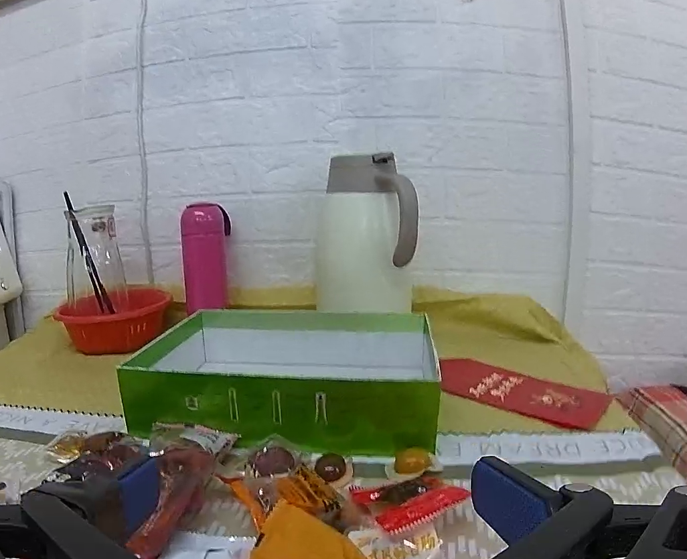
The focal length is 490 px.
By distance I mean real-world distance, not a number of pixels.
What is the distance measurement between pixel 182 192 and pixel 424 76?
41.5 cm

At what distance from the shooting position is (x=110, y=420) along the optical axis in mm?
450

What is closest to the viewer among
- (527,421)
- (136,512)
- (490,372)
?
(136,512)

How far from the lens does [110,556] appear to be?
59 mm

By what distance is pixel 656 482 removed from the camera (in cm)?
32.3

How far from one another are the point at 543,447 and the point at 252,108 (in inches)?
24.11

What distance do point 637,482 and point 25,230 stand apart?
0.99 m

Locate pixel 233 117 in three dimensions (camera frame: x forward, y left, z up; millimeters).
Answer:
(735, 167, 254)

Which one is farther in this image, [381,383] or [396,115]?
[396,115]

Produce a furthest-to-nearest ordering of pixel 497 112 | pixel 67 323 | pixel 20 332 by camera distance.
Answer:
pixel 20 332 > pixel 497 112 > pixel 67 323

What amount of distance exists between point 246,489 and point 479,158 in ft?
1.93

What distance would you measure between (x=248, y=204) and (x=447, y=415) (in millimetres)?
456

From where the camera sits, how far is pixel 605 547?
73 millimetres

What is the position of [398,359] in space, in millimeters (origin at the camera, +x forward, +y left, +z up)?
(588, -66, -95)

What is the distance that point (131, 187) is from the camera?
768 mm

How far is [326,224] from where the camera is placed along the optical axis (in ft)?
2.16

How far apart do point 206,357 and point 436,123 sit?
466 mm

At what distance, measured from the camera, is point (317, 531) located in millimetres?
244

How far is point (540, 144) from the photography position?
2.301 feet

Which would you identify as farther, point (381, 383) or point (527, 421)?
point (527, 421)

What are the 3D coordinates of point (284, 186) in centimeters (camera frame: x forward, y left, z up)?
(74.9, 8.8, 14.2)

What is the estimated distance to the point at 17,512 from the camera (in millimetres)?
70

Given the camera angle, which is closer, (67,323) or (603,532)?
(603,532)
